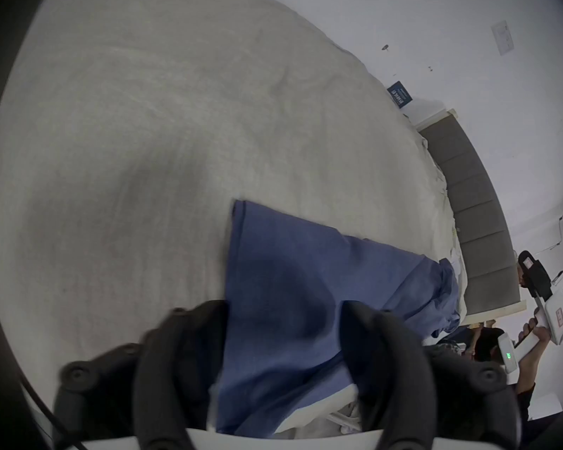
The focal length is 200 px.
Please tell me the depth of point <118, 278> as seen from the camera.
80 mm

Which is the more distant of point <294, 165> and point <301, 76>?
point <301, 76>

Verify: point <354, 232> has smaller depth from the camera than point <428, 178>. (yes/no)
yes

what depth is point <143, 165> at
100 mm

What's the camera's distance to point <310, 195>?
184 mm

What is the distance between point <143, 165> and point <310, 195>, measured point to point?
140 mm

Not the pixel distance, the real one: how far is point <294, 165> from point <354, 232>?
102 mm

